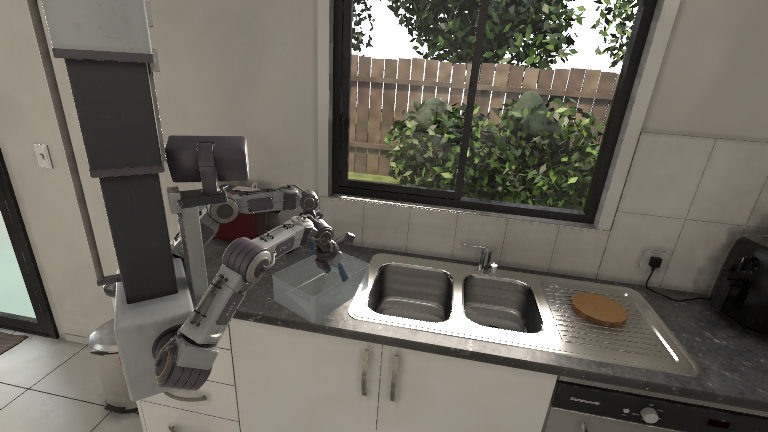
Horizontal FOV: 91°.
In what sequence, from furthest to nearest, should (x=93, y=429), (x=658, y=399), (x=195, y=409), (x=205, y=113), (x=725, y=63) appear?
(x=93, y=429)
(x=205, y=113)
(x=195, y=409)
(x=725, y=63)
(x=658, y=399)

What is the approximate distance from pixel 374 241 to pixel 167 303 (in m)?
0.925

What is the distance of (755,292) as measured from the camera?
1.252m

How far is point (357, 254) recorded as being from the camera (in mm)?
1646

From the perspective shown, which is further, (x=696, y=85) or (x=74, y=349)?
(x=74, y=349)

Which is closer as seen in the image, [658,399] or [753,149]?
[658,399]

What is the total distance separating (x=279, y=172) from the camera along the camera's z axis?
166.7 cm

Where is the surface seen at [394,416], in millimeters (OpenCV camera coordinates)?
(36, 685, 1304)

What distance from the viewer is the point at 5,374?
2.048 m

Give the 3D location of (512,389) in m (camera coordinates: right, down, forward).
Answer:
(0.396, 0.534, 1.174)

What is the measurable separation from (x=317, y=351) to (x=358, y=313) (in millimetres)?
186

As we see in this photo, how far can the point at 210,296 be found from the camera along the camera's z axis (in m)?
0.830

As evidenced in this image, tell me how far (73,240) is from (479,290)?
6.894ft

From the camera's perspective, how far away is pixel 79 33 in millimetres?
671

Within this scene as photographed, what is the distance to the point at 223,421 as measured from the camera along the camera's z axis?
1477 millimetres

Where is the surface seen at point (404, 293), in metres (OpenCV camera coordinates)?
(0.088, 0.333, 1.637)

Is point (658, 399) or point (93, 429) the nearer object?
point (658, 399)

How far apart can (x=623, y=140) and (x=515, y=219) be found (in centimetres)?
46.8

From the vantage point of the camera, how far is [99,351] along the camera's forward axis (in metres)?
1.724

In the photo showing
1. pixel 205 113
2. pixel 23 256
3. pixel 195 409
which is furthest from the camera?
pixel 23 256

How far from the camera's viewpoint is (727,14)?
1.194 m

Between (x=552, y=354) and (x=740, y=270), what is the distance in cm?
75.0

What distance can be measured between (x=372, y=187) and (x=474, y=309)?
0.666m
